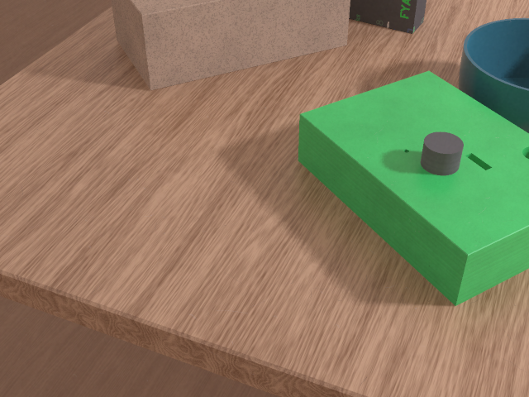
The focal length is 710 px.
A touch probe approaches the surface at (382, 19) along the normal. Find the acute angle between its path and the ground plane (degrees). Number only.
0
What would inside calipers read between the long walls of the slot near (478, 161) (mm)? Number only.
7
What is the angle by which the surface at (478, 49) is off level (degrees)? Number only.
87
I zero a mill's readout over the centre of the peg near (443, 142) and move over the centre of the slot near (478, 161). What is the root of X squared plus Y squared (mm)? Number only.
29
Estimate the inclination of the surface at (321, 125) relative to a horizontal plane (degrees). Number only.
1
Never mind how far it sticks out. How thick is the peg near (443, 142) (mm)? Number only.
28
